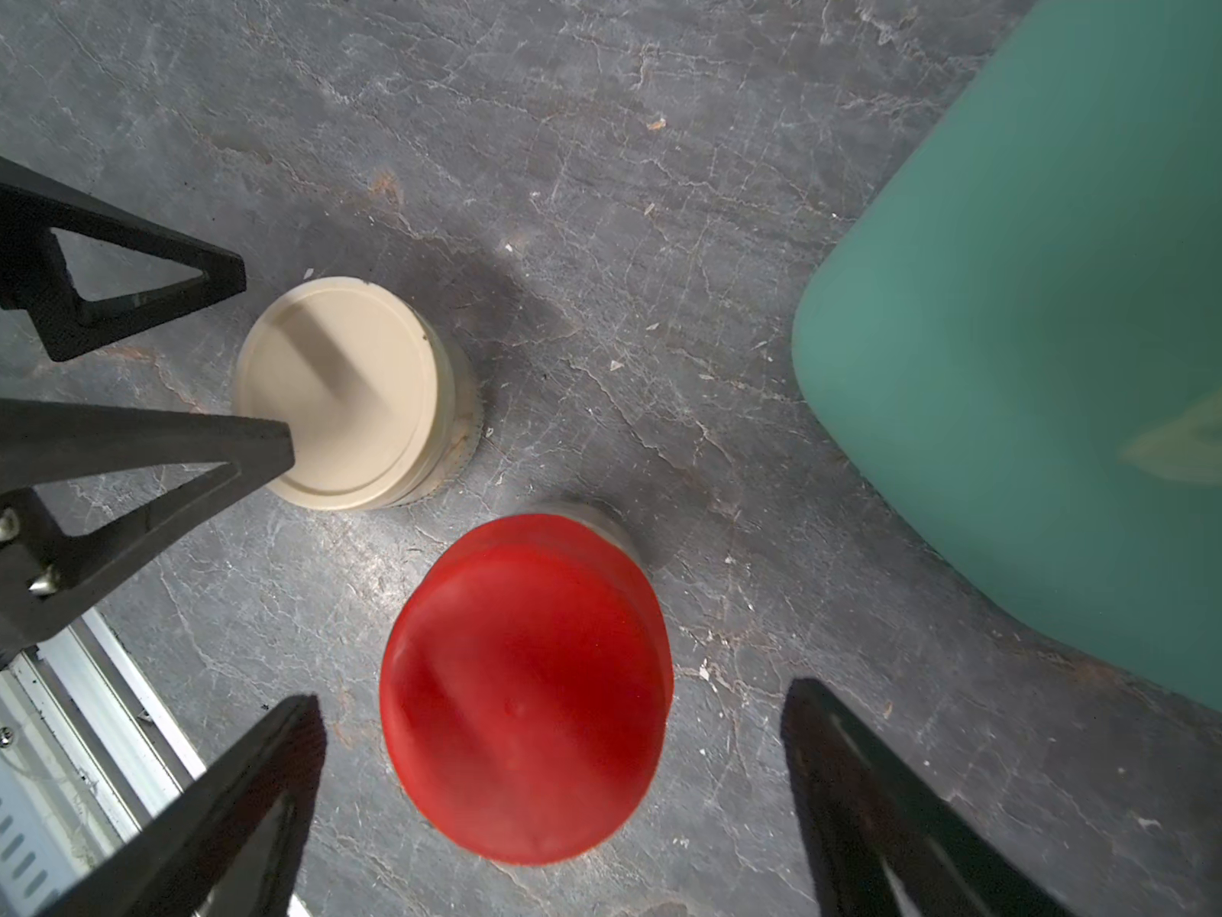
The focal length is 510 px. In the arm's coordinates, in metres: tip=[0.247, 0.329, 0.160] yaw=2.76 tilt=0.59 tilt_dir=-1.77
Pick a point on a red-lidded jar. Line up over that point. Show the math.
Red-lidded jar: at (527, 682)
Going straight down, the gripper lands at: (552, 706)
Offset right in the image ~ -0.006 m
Offset up in the image ~ 0.004 m
Image right, in the arm's axes = (cos(yaw), sin(yaw)) = (cos(2.76), sin(2.76)) = (-0.928, 0.372)
Image up, in the arm's axes = (-sin(yaw), cos(yaw)) = (-0.372, -0.928)
Move = offset right * image right + offset up * image up = -0.006 * (-0.928, 0.372) + 0.004 * (-0.372, -0.928) = (0.004, -0.006) m
Target = tip + move = (0.247, 0.329) + (0.004, -0.006) = (0.251, 0.323) m
Length of the move = sqrt(0.004**2 + (-0.006)**2) = 0.007 m
Lined up before the move (within 0.02 m)? 0.007 < 0.02, so yes
